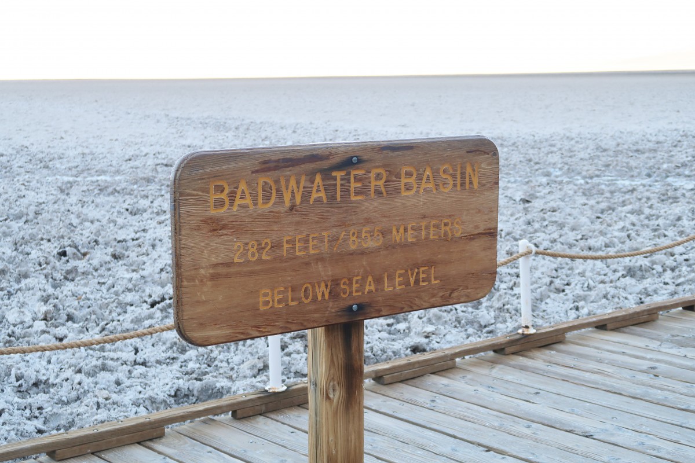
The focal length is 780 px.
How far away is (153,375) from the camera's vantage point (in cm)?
575

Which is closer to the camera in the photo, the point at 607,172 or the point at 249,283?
the point at 249,283

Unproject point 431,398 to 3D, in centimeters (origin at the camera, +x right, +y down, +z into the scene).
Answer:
(48, 96, 448)

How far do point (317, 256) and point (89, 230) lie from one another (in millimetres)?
7944

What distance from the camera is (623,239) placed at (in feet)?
33.2

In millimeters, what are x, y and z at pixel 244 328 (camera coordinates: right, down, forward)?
(-320, 301, 2426)

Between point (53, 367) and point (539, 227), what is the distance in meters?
6.96

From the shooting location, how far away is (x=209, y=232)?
2316 millimetres

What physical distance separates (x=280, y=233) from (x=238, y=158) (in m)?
0.27

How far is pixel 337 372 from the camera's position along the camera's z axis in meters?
2.86

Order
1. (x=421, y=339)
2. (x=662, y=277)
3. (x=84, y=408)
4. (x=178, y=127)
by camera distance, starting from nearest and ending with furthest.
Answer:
(x=84, y=408) < (x=421, y=339) < (x=662, y=277) < (x=178, y=127)

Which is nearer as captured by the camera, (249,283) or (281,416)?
(249,283)

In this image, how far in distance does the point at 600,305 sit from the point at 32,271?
585 centimetres

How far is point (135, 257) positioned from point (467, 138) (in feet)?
21.9

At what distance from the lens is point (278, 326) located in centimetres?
250

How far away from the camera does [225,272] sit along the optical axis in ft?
7.77

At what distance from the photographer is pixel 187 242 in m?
2.28

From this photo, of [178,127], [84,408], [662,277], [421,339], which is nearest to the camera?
[84,408]

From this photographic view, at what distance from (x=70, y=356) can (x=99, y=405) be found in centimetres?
98

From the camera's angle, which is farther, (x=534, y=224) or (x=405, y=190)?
(x=534, y=224)

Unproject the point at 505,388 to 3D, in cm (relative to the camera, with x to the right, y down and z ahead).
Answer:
(93, 93, 464)

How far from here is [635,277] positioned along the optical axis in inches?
340

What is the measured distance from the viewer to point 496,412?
427cm
